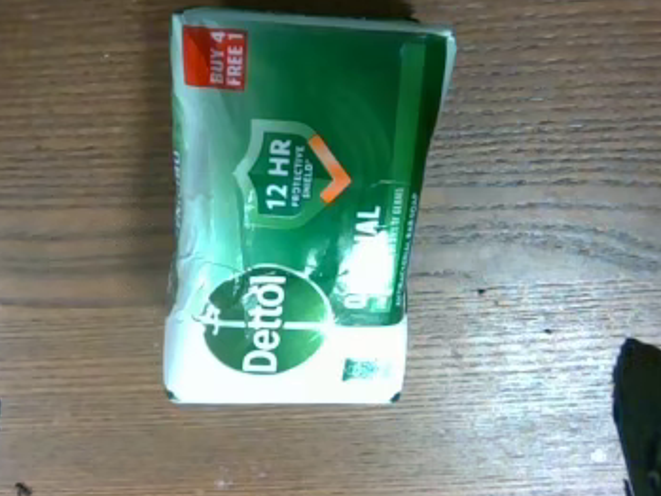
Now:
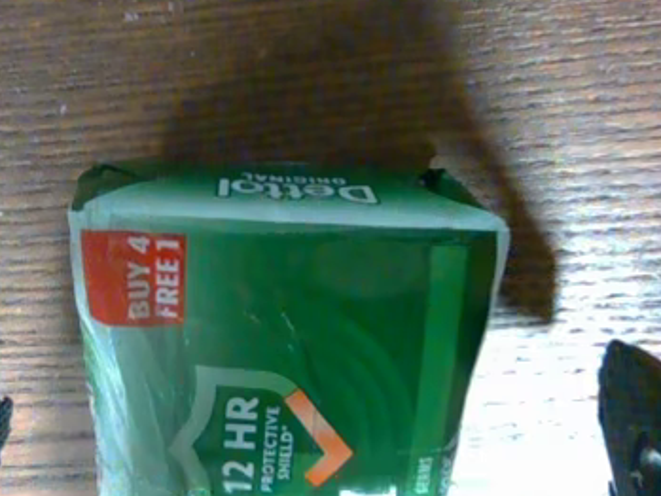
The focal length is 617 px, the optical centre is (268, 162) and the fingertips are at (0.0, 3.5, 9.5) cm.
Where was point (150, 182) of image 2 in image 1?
[221, 8]
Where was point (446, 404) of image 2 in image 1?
[412, 153]
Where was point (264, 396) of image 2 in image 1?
[294, 138]
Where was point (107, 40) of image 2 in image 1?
out of view
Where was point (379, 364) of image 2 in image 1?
[369, 121]
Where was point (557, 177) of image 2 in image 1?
[501, 30]
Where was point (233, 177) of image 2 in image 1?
[274, 12]
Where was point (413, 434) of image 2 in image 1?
[391, 170]
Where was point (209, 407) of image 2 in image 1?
[259, 146]
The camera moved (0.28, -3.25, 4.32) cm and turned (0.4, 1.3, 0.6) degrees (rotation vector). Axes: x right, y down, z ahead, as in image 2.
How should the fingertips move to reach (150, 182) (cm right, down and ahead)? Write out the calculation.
In image 1: (221, 8)
Lens distortion: small
Corrected for the turn = (221, 8) rotated by (-0.4, -1.3, -0.6) degrees = (205, 13)
Shift in y = 13 - 182 = -169 px
Pixels from centre = 13 - 162 = -149 px
Depth = (focal length * move down - pixels from centre * move ahead) / shift = (617 * (-3.25) - (-149) * 4.32) / (-169) = (-2005.25 - (-643.68)) / (-169) = -1361.57 / (-169) = 8.1 cm
Right of the camera = (x - centre x) * depth / focal length = (150 - 268) * 8.1 / 617 = -1.5 cm
Down from the camera = (y - centre y) * depth / focal length = (182 - 162) * 8.1 / 617 = 0.3 cm
From the fingertips = (right, down, depth) - fingertips = (-1.5, 0.3, 8.1) - (0.0, 3.5, 9.5) = (-1.5, -3.2, -1.4) cm
Between the fingers? no
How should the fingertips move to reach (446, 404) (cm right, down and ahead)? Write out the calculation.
In image 1: (412, 153)
Lens distortion: small
Corrected for the turn = (412, 153) rotated by (-0.4, -1.3, -0.6) degrees = (397, 156)
Shift in y = 156 - 404 = -248 px
Pixels from centre = 156 - 162 = -6 px
Depth = (focal length * move down - pixels from centre * move ahead) / shift = (617 * (-3.25) - (-6) * 4.32) / (-248) = (-2005.25 - (-25.92)) / (-248) = -1979.33 / (-248) = 8.0 cm
Right of the camera = (x - centre x) * depth / focal length = (446 - 268) * 8.0 / 617 = 2.3 cm
Down from the camera = (y - centre y) * depth / focal length = (404 - 162) * 8.0 / 617 = 3.1 cm
From the fingertips = (right, down, depth) - fingertips = (2.3, 3.1, 8.0) - (0.0, 3.5, 9.5) = (2.3, -0.4, -1.5) cm
Between the fingers? maybe
